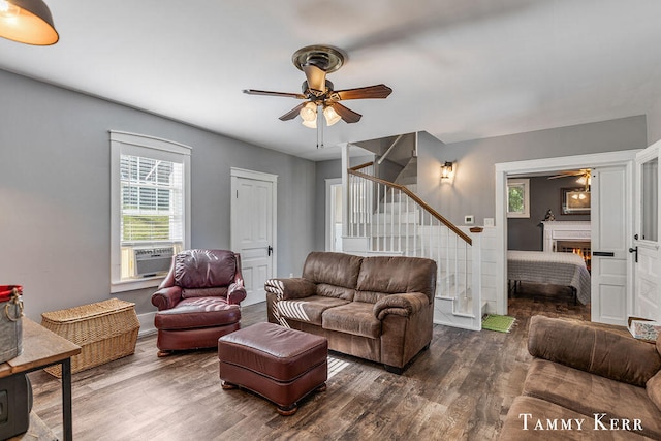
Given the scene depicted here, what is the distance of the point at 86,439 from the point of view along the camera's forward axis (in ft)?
6.26

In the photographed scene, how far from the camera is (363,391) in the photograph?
246 centimetres

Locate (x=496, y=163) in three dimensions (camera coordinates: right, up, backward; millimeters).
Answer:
(2432, 833, -4684)

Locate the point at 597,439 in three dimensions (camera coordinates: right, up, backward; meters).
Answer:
(0.98, -0.80, -1.17)

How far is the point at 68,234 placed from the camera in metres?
3.13

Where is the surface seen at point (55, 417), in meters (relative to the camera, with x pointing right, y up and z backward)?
(-1.82, -1.31, -2.12)

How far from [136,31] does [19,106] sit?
1616 mm

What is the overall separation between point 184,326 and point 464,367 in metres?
2.65

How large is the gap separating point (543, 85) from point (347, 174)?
2.72 meters

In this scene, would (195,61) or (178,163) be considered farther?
(178,163)

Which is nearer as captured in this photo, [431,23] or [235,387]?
[431,23]

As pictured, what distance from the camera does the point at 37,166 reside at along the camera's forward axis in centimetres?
295

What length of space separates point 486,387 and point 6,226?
4237 mm

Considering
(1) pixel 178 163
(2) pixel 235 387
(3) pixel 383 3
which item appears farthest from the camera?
(1) pixel 178 163

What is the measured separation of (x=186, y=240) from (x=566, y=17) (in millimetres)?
4297

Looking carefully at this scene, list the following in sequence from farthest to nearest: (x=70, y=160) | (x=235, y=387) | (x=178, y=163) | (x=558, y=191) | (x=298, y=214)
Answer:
(x=558, y=191), (x=298, y=214), (x=178, y=163), (x=70, y=160), (x=235, y=387)

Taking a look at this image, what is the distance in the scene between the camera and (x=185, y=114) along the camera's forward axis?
3832mm

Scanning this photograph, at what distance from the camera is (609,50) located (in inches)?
93.7

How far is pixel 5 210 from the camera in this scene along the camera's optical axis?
2.77m

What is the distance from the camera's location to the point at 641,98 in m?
3.27

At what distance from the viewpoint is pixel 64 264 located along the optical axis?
3100 mm

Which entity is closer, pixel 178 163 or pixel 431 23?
pixel 431 23

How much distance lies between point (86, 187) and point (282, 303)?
2329 mm
